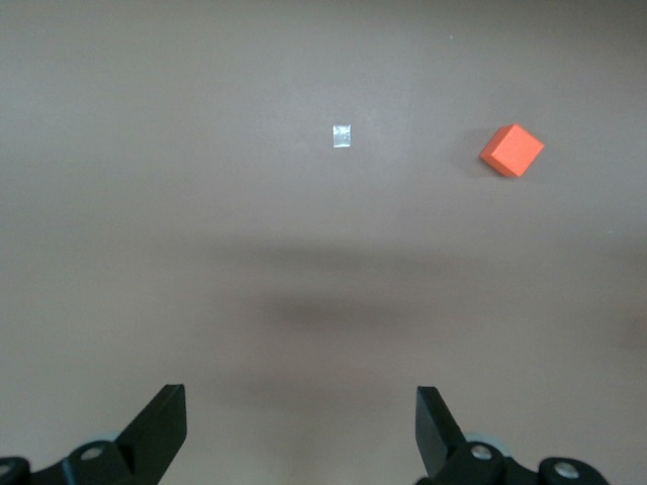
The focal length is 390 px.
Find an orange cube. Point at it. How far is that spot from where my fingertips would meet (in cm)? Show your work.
Where the fingertips would meet: pixel (302, 394), depth: about 16.4 cm
Orange cube: pixel (513, 149), depth: about 50.1 cm
Forward = object depth - fingertip depth = 50.1 - 16.4 = 33.7 cm
Right of the fingertips: about 25.0 cm
Down from the fingertips: about -18.8 cm
Distance = sqrt(forward^2 + right^2 + down^2) = sqrt(33.7^2 + 25.0^2 + (-18.8)^2) = 46.0 cm
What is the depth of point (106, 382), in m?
0.644
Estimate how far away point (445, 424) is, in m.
0.119
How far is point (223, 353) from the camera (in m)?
0.624
